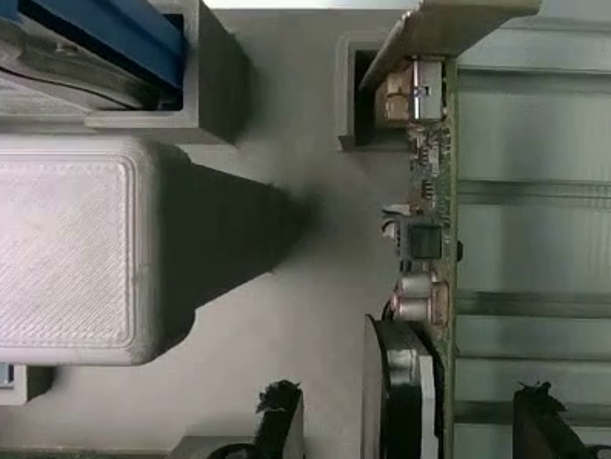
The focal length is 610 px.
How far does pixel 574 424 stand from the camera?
210mm

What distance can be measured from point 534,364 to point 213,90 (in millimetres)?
145

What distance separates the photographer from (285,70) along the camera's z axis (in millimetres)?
214

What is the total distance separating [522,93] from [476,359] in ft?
0.318

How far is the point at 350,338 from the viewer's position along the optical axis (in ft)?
0.699

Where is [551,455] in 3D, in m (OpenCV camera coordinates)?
(0.046, 0.042, 0.109)

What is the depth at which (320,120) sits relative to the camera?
212mm

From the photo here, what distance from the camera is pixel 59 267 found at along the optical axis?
2.99 inches

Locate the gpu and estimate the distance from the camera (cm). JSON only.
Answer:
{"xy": [427, 247], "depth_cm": 13.9}

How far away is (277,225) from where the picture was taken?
0.212m

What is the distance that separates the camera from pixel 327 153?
0.212m

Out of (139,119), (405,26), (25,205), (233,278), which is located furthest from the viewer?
(139,119)

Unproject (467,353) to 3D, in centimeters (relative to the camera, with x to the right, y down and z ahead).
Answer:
(5.8, 4.5, 21.4)

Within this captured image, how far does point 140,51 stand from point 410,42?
0.070 meters

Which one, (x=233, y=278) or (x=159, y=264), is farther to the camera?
(x=233, y=278)

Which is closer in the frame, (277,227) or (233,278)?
(233,278)

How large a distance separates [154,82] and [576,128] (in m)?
0.141

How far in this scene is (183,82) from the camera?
0.177 meters
